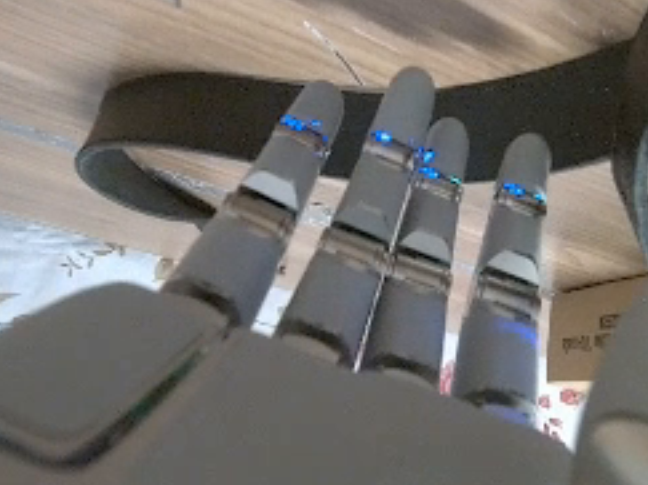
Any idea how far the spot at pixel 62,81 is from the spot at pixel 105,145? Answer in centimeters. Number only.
5.0
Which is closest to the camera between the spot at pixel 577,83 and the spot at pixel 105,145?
spot at pixel 577,83
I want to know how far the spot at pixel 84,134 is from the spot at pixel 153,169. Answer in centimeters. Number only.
4.3
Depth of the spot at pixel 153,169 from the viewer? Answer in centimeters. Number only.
38.9
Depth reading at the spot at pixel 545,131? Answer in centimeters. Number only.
18.9
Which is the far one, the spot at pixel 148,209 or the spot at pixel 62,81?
spot at pixel 148,209
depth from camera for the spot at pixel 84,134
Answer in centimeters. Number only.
36.0
